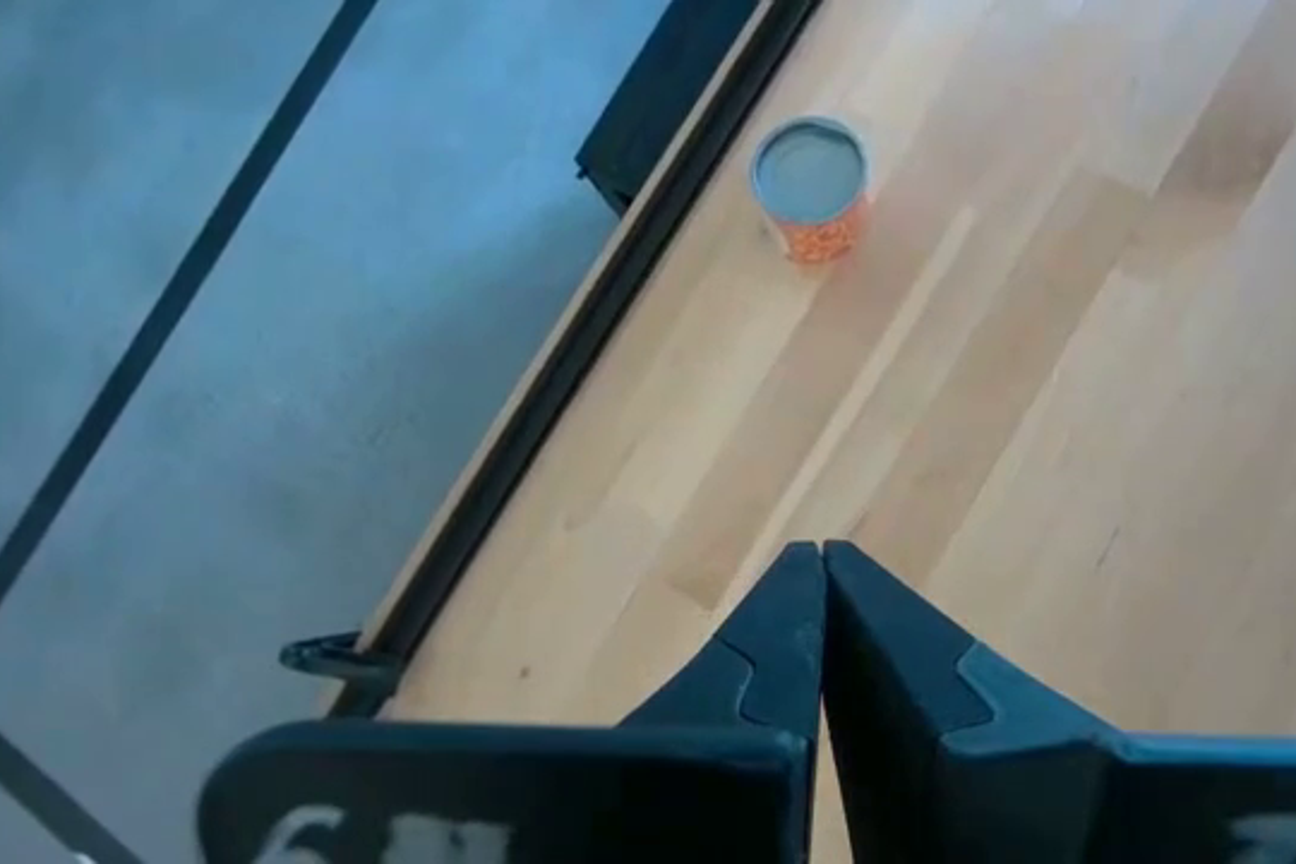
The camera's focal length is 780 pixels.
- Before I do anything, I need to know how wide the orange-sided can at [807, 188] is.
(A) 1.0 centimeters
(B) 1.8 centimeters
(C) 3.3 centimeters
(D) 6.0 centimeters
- D
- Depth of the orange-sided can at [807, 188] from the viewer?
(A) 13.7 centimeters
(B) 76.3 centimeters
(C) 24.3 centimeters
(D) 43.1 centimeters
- D
